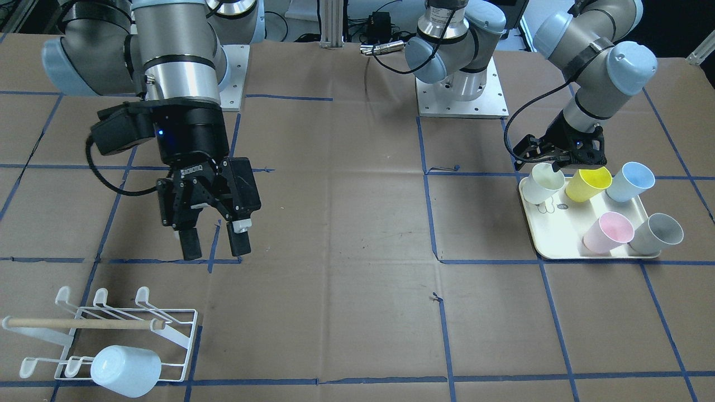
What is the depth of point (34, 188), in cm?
90.5
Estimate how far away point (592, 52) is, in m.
0.640
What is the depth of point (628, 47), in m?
0.613
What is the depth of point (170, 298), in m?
0.799
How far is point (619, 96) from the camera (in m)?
0.636
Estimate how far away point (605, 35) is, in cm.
67.4
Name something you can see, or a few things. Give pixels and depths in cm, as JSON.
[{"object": "grey plastic cup", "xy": [659, 230], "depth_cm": 88.1}, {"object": "aluminium frame post", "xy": [331, 11], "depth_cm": 109.0}]
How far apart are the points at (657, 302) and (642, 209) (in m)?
0.230
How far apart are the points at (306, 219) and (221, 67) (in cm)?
43.3
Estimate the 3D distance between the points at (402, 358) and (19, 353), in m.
0.726
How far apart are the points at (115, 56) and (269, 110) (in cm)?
56.2
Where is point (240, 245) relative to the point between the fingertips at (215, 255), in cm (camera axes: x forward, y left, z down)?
-3.8, -4.0, -1.6
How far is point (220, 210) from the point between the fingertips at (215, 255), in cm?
6.5
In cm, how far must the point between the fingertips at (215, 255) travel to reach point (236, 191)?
9.7
